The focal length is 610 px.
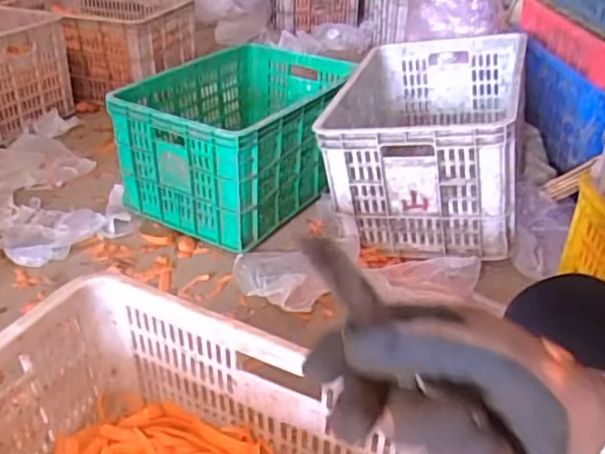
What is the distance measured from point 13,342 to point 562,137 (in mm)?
1205

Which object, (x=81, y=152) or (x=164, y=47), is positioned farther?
(x=164, y=47)

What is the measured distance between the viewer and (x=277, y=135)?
117.3 cm

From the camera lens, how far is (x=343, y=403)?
10.61 inches

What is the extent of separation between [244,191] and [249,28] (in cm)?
163.1

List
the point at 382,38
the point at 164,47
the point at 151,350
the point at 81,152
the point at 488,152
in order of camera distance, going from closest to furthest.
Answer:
the point at 151,350
the point at 488,152
the point at 81,152
the point at 164,47
the point at 382,38

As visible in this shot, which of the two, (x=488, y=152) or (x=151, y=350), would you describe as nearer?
(x=151, y=350)

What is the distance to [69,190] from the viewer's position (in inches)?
55.69

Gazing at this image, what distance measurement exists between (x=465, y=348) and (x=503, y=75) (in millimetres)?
1271

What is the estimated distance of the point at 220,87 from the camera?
150.2 centimetres

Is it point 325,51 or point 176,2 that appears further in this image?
point 325,51

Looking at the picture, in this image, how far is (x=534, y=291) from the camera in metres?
0.550

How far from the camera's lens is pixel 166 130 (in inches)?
45.79

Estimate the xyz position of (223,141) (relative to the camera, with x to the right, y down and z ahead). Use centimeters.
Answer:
(-14.0, -15.3, 109.5)

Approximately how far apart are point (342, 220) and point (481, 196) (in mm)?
262

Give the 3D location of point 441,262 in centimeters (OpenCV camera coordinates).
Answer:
(24.2, 6.3, 107.5)

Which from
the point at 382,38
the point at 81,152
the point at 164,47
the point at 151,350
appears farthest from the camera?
the point at 382,38

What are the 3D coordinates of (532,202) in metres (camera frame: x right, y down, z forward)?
(0.447, -0.048, 1.193)

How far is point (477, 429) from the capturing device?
0.271 meters

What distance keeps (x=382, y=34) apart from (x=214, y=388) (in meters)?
1.756

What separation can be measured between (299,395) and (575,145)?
0.970 m

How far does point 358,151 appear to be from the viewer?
108.1 cm

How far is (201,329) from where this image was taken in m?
0.671
